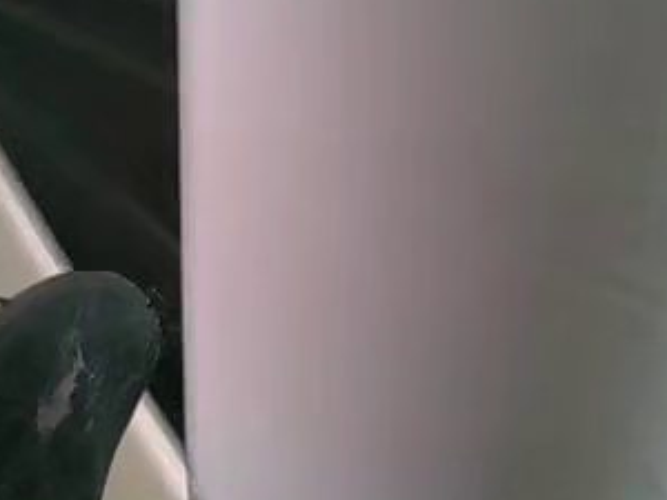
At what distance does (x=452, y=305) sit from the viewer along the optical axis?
0.060 meters

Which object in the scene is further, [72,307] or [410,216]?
[72,307]

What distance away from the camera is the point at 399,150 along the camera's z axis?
5.8 cm

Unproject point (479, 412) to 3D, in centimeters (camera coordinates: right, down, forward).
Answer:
(1.0, 1.1, 6.2)

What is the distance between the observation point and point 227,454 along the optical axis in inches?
2.91

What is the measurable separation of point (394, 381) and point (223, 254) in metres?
0.017

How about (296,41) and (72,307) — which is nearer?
(296,41)

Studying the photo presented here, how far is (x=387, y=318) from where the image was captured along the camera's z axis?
61mm

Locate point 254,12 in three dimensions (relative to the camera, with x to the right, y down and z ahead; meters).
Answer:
(-0.005, -0.016, 0.061)

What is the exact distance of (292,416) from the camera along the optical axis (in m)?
0.067

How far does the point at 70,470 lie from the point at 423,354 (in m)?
0.032

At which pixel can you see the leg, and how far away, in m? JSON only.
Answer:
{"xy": [499, 145], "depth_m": 0.057}

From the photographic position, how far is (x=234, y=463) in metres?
0.073

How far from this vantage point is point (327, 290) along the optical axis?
0.206 ft

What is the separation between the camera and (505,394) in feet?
0.204
